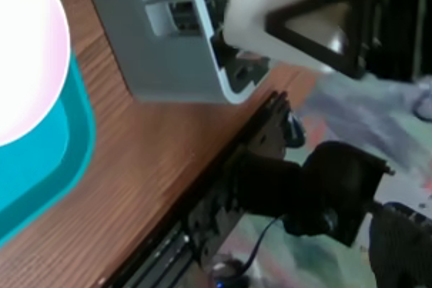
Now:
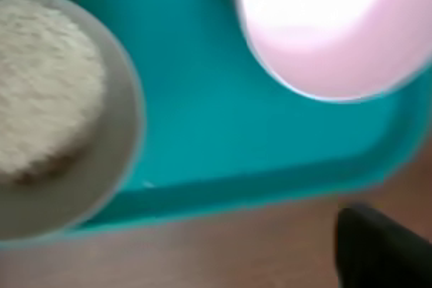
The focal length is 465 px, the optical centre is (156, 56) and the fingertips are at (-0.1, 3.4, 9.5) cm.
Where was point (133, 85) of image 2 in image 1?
out of view
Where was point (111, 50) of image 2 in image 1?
out of view
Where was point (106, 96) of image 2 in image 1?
out of view
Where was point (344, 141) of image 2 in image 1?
[44, 161]
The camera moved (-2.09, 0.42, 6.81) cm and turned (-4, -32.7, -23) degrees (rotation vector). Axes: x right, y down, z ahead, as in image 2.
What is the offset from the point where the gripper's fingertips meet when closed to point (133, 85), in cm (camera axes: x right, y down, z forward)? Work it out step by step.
In image 1: out of view, so can't triangulate
Depth ≈ 22.0 cm
Right of the camera = (x - centre x) * depth / focal length = (133 - 156) * 22.0 / 465 = -1.1 cm
Down from the camera = (y - centre y) * depth / focal length = (85 - 56) * 22.0 / 465 = 1.4 cm
From the fingertips = (right, down, depth) - fingertips = (-1.1, 1.4, 22.0) - (-0.1, 3.4, 9.5) = (-1.0, -2.0, 12.5) cm
Between the fingers? no
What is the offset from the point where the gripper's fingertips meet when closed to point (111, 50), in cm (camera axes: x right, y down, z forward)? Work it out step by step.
In image 1: out of view, so can't triangulate
Depth ≈ 22.0 cm
Right of the camera = (x - centre x) * depth / focal length = (111 - 156) * 22.0 / 465 = -2.1 cm
Down from the camera = (y - centre y) * depth / focal length = (50 - 56) * 22.0 / 465 = -0.3 cm
From the fingertips = (right, down, depth) - fingertips = (-2.1, -0.3, 22.0) - (-0.1, 3.4, 9.5) = (-2.0, -3.7, 12.5) cm
Between the fingers? no
